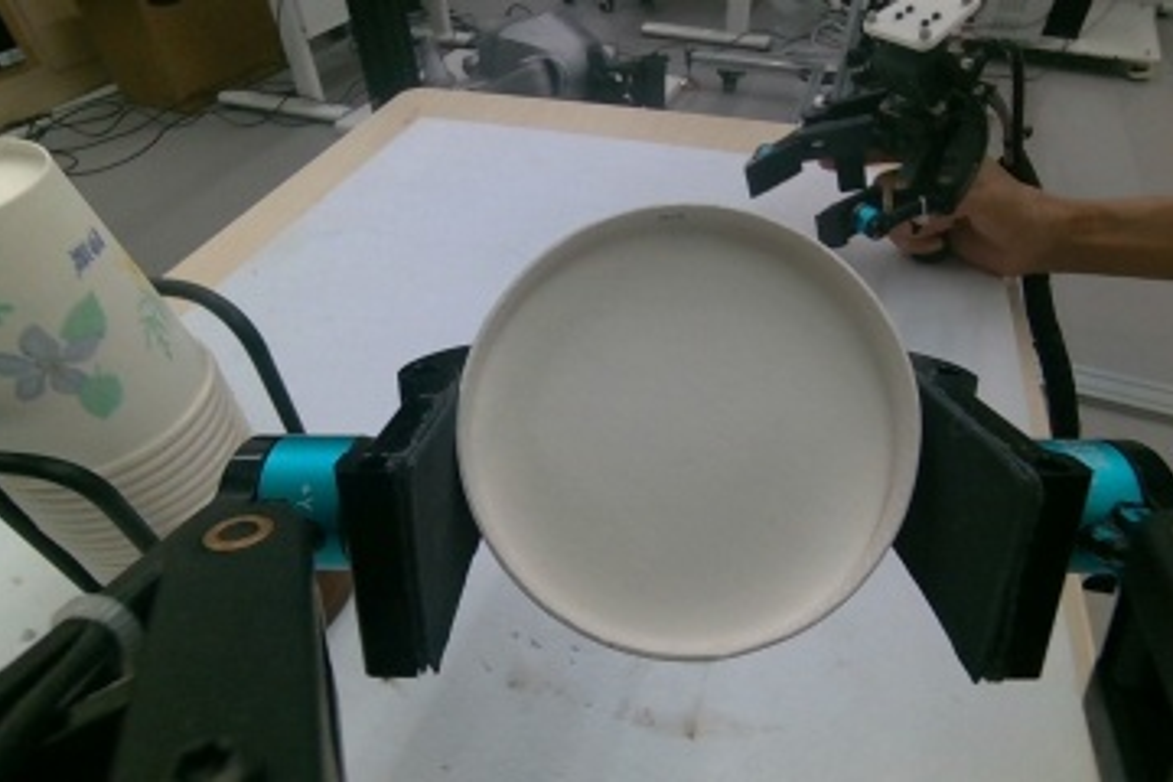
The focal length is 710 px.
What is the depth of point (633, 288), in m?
0.09
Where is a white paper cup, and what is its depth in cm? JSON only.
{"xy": [70, 376], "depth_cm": 19.6}
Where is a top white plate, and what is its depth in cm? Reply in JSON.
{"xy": [689, 412], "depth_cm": 9.2}
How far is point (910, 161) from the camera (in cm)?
39.1
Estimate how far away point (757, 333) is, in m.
0.09
